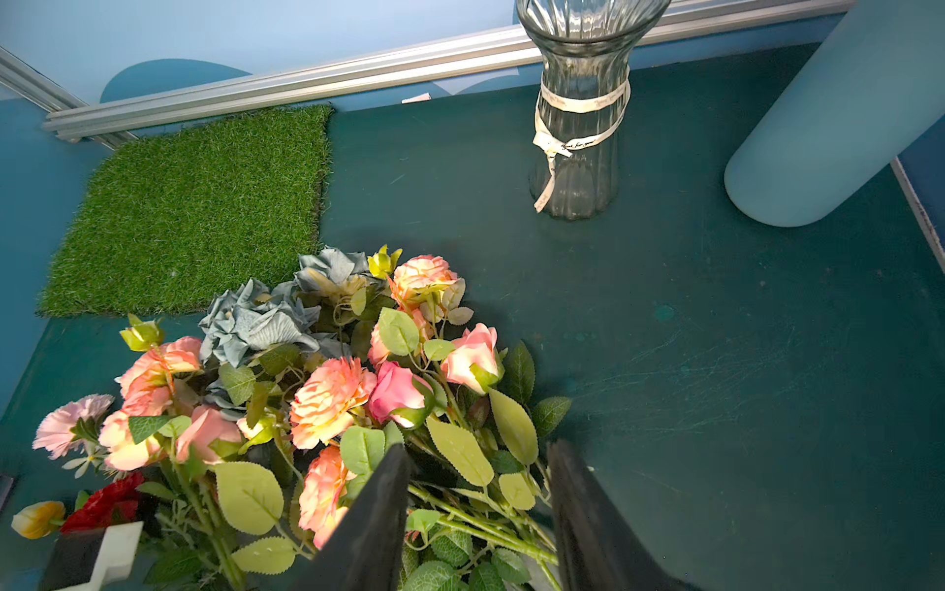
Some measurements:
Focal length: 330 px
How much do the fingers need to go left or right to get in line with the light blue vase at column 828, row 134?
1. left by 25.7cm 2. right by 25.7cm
2
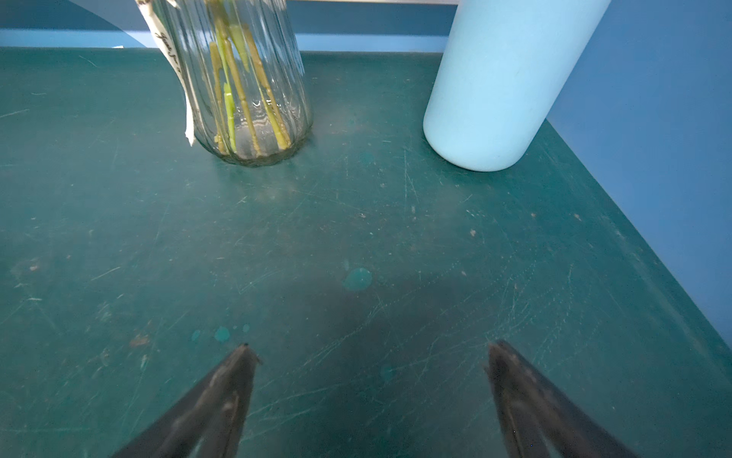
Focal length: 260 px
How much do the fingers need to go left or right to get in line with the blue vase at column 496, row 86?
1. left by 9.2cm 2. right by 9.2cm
2
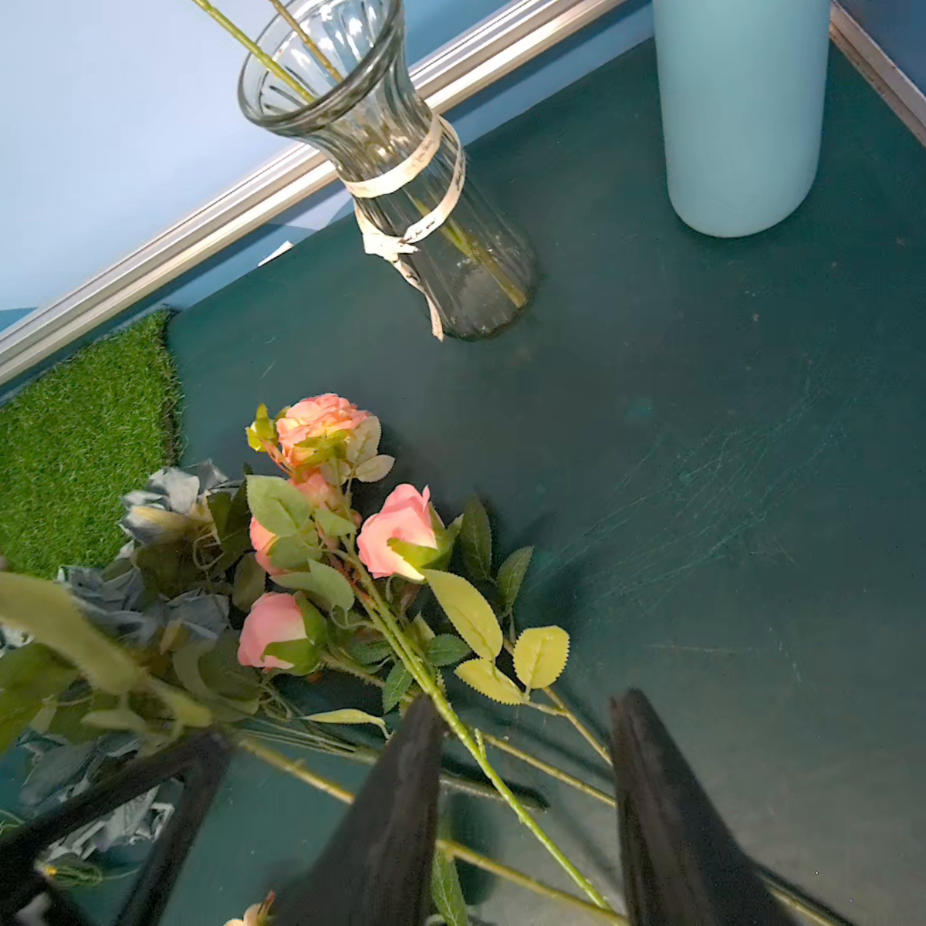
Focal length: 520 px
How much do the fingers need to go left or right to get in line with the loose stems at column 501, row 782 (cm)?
left by 1.4cm
